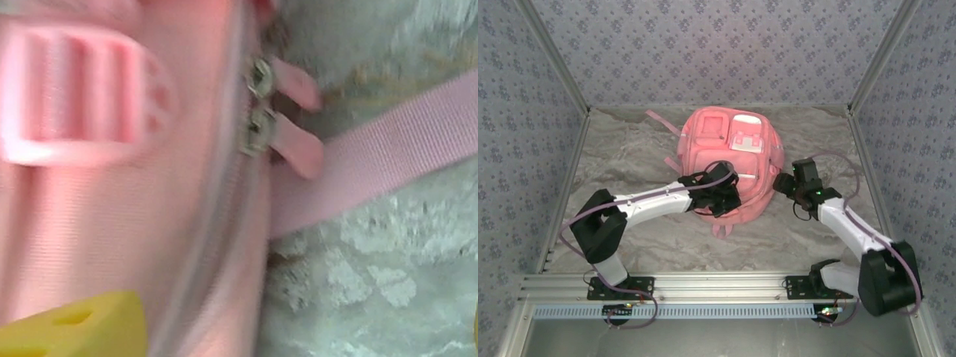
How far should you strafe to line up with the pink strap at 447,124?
About 5 cm to the right, I think.

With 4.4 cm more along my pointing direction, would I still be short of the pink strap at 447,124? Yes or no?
yes

